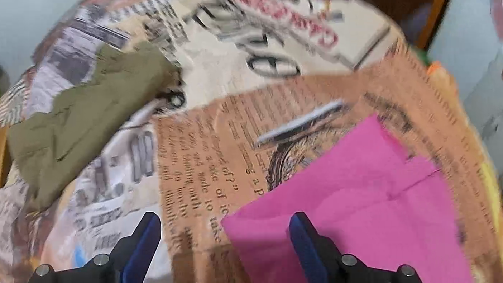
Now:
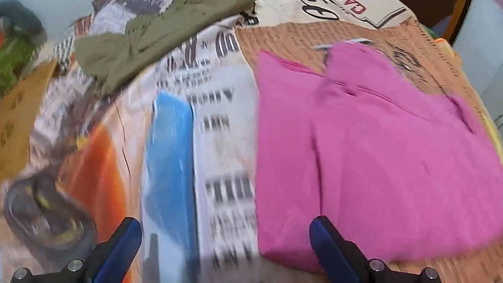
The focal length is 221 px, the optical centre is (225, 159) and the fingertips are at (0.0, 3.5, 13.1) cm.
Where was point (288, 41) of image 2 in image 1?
[223, 131]
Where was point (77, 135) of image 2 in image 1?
[29, 253]
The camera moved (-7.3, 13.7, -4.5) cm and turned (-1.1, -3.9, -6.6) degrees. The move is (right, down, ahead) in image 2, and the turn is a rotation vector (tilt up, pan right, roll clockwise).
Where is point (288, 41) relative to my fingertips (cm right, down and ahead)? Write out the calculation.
Same point in image 1: (223, 131)
Lens distortion: too large to triangulate
Estimated depth ≈ 27.6 cm
Right of the camera ≈ 9.0 cm
Down from the camera ≈ -16.9 cm
Offset = (right, down, depth) - fingertips = (9.0, -16.9, 27.6) - (0.0, 3.5, 13.1) = (9.0, -20.4, 14.5) cm
If I closed now, would that point be between the fingertips? no
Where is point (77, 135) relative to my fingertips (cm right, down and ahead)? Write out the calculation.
Same point in image 1: (29, 253)
Lens distortion: too large to triangulate
Estimated depth ≈ 26.6 cm
Right of the camera ≈ -21.4 cm
Down from the camera ≈ -3.4 cm
Offset = (right, down, depth) - fingertips = (-21.4, -3.4, 26.6) - (0.0, 3.5, 13.1) = (-21.4, -6.9, 13.5) cm
If I closed now, would that point be between the fingertips? no
